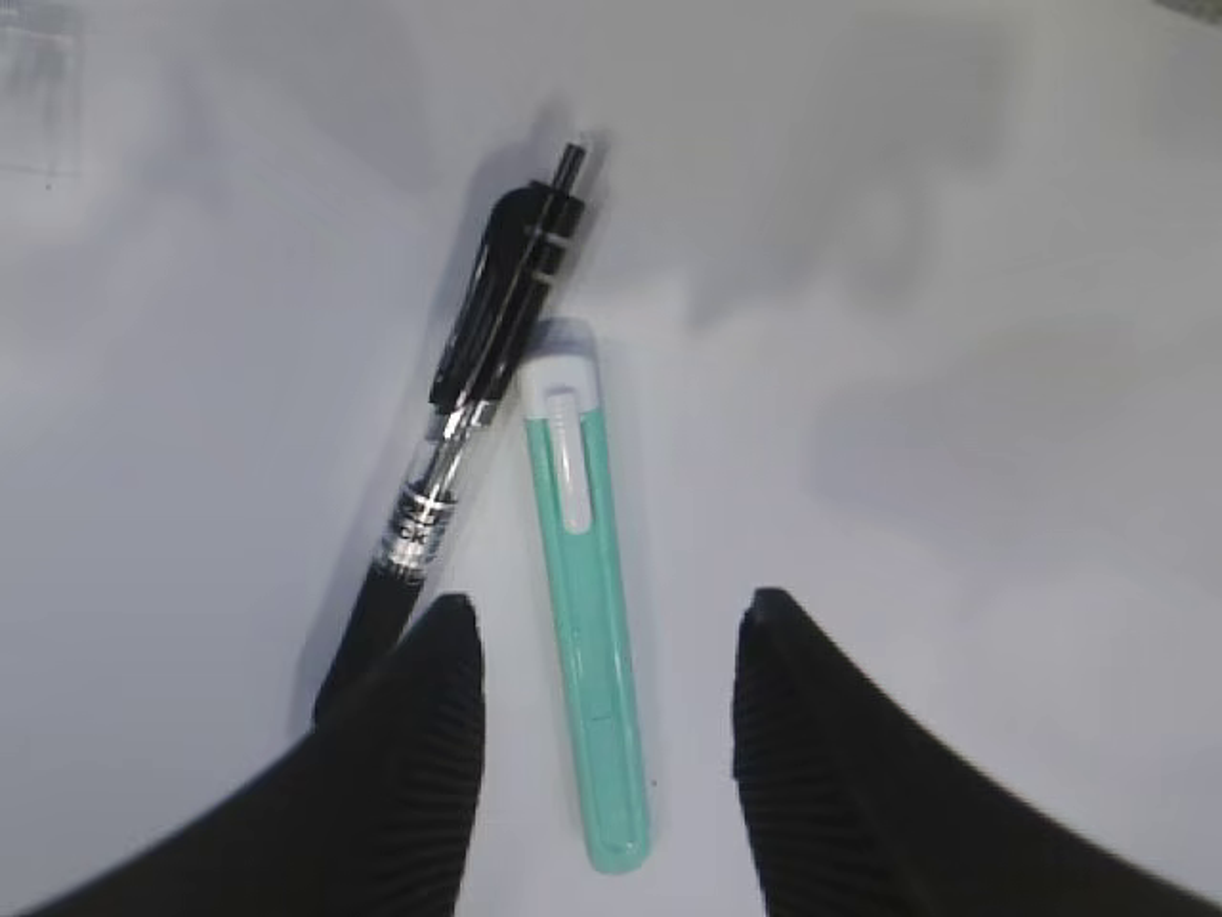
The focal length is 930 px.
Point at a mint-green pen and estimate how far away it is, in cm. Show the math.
Position in the image: (558, 377)
Edges: (552, 601), (622, 591)
Size in pixels = √((622 - 552)² + (601 - 591)²) = 71 px
True size ≈ 1.5 cm
Distance = focal length × true size / size in pixels = 930 × 1.5 / 71 = 19.6 cm
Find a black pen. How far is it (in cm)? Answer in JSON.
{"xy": [531, 224], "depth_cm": 17.6}
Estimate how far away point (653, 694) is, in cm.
21.7
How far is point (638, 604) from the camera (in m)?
0.21
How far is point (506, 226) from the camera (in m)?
0.18
